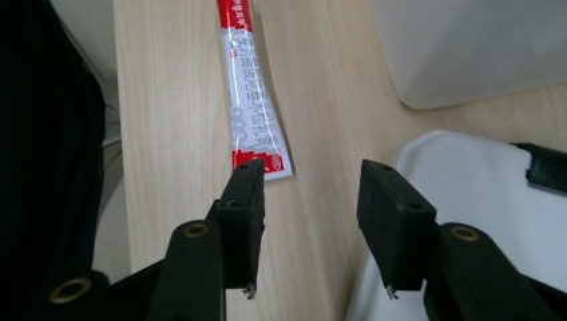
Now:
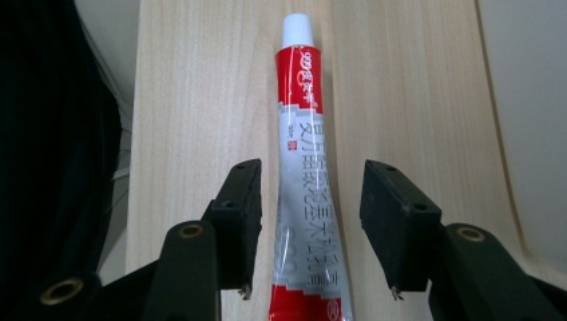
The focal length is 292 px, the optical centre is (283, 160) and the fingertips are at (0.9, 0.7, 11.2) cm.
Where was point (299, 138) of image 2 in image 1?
[237, 48]
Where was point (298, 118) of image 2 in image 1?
[236, 35]
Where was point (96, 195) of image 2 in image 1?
[90, 156]
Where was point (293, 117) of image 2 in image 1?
[232, 35]
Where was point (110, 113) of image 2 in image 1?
[93, 90]
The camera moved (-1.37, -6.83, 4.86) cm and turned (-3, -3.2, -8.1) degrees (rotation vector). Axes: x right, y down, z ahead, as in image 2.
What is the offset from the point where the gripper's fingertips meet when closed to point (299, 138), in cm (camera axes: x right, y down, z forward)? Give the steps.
In image 1: (237, 48)
Lens distortion: small
With the camera's turn undone = (237, 48) rotated by (3, 3.2, 8.1) degrees = (270, 26)
Parallax in y = 26 - 138 = -112 px
Pixels from centre = 26 - 160 = -134 px
Depth = (focal length · move down - pixels from centre · move ahead) / parallax = (292 · (-6.83) - (-134) · 4.86) / (-112) = (-1994.36 - (-651.24)) / (-112) = -1343.12 / (-112) = 12.0 cm
Right of the camera = (x - centre x) · depth / focal length = (299 - 283) · 12.0 / 292 = 0.7 cm
Down from the camera = (y - centre y) · depth / focal length = (138 - 160) · 12.0 / 292 = -0.9 cm
From the fingertips = (right, down, depth) - fingertips = (0.7, -0.9, 12.0) - (0.9, 0.7, 11.2) = (-0.2, -1.6, 0.8) cm
Between the fingers? maybe
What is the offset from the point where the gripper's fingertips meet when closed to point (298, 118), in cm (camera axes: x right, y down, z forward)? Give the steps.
In image 1: (236, 35)
Lens distortion: small
With the camera's turn undone = (236, 35) rotated by (3, 3.2, 8.1) degrees = (271, 13)
Parallax in y = 13 - 118 = -105 px
Pixels from centre = 13 - 160 = -147 px
Depth = (focal length · move down - pixels from centre · move ahead) / parallax = (292 · (-6.83) - (-147) · 4.86) / (-105) = (-1994.36 - (-714.42)) / (-105) = -1279.94 / (-105) = 12.2 cm
Right of the camera = (x - centre x) · depth / focal length = (298 - 283) · 12.2 / 292 = 0.6 cm
Down from the camera = (y - centre y) · depth / focal length = (118 - 160) · 12.2 / 292 = -1.8 cm
From the fingertips = (right, down, depth) - fingertips = (0.6, -1.8, 12.2) - (0.9, 0.7, 11.2) = (-0.3, -2.5, 1.0) cm
Between the fingers? no
